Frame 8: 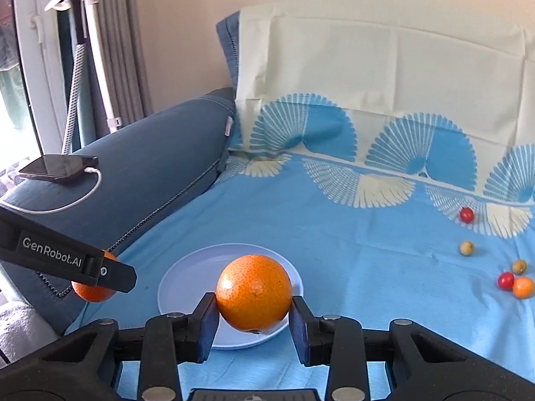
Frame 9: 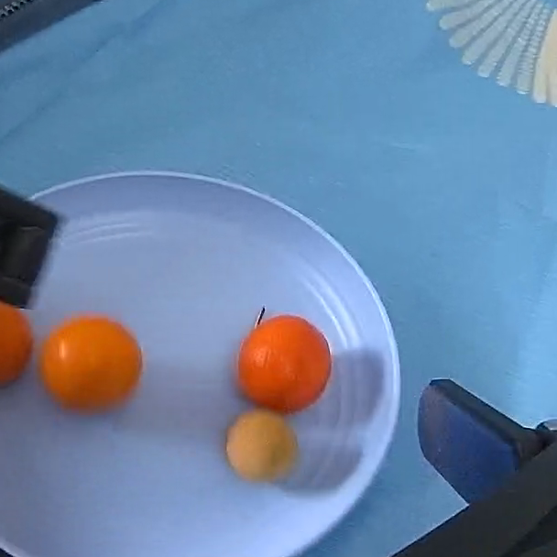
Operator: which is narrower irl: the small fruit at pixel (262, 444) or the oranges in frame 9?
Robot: small fruit
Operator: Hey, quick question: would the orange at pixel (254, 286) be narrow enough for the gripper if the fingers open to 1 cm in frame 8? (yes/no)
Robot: No
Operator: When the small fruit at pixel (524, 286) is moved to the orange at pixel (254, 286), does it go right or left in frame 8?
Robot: left
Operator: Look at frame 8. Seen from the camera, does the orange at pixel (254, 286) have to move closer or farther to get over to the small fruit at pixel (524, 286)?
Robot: farther
